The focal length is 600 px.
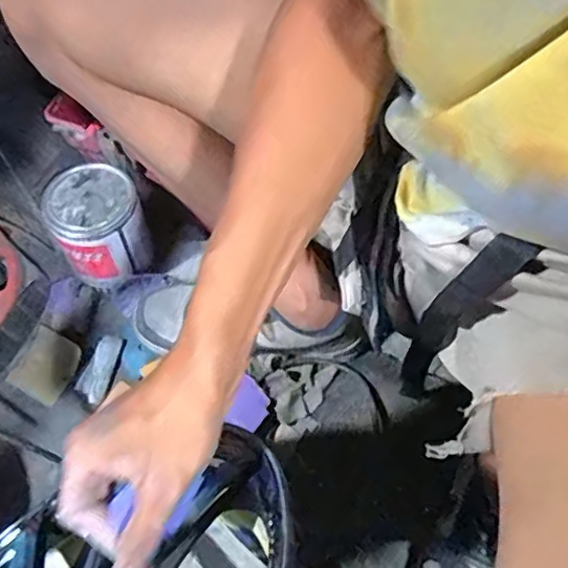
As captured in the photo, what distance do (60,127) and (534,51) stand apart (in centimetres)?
56.8

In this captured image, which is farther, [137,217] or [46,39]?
[137,217]

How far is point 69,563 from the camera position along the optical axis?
520 mm

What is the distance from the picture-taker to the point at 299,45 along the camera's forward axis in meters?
0.348

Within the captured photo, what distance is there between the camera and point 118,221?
2.143 feet

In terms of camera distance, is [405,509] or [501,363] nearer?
[501,363]

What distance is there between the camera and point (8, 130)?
27.14 inches

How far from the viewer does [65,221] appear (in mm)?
648

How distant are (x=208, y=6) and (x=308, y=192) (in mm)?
188

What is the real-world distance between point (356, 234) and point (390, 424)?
25.2 centimetres

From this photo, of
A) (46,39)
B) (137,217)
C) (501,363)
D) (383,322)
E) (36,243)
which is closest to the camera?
(501,363)

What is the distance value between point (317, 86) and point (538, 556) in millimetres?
269

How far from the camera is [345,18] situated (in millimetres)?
342

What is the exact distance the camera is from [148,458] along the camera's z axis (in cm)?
32.2

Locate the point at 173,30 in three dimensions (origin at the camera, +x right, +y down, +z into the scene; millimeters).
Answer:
(-82, -188, 445)

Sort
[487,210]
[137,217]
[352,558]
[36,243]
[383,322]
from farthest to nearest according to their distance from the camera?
[36,243]
[137,217]
[352,558]
[383,322]
[487,210]

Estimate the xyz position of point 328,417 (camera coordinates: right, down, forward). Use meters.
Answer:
(0.049, 0.148, 0.661)

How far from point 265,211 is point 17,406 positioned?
0.480m

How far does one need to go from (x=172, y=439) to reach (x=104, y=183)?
0.425 metres

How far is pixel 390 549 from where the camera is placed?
0.606 metres

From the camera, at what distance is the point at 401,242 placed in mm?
430

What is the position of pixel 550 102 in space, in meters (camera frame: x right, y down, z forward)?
(0.102, -0.069, 0.228)

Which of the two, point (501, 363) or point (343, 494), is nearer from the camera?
point (501, 363)
